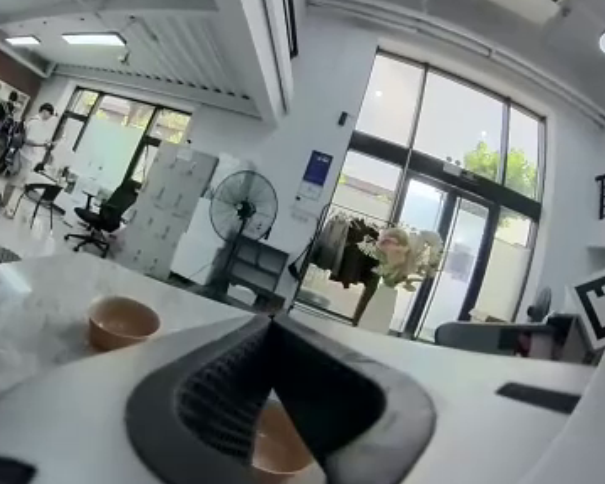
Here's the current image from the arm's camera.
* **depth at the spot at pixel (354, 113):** 3.5 meters
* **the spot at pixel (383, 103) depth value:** 3.7 meters
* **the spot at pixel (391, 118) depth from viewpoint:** 3.7 meters
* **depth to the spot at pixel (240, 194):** 3.0 meters
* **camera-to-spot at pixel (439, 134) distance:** 3.8 meters
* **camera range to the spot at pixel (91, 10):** 1.5 meters
